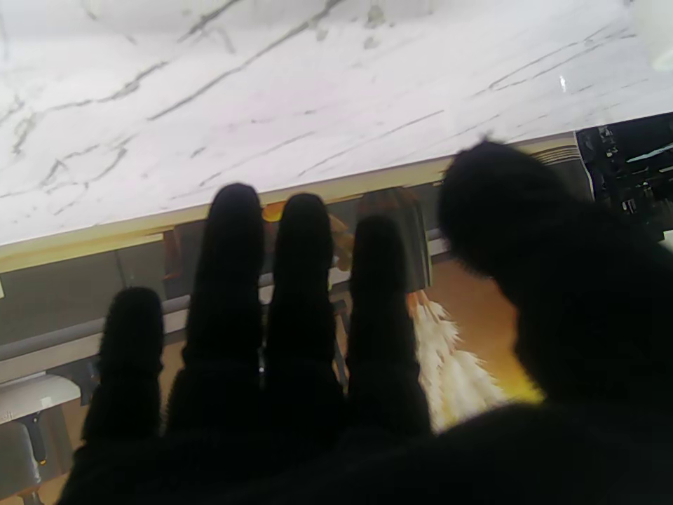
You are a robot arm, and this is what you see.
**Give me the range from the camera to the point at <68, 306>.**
48.0 cm

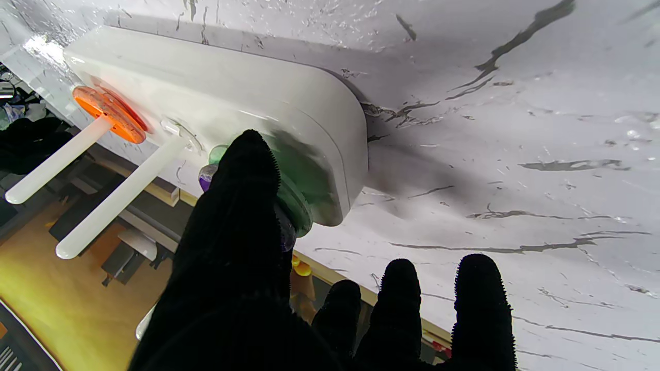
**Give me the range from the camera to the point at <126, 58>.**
14.9 cm

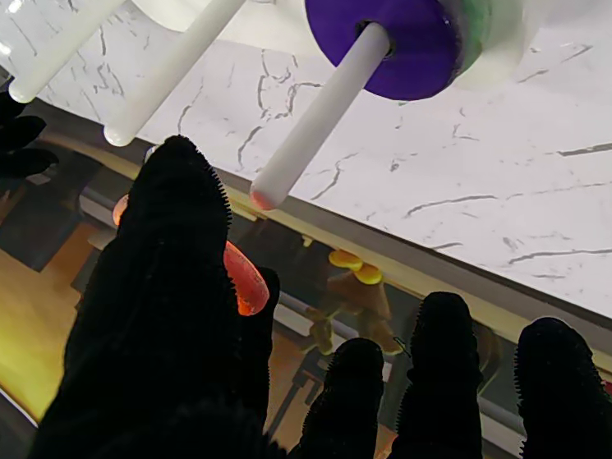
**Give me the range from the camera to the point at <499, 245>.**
33.2 cm

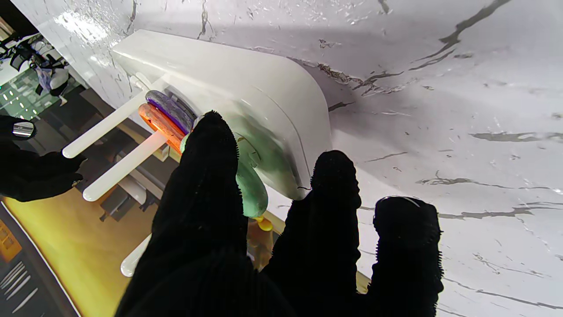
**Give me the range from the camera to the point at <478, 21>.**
7.1 cm

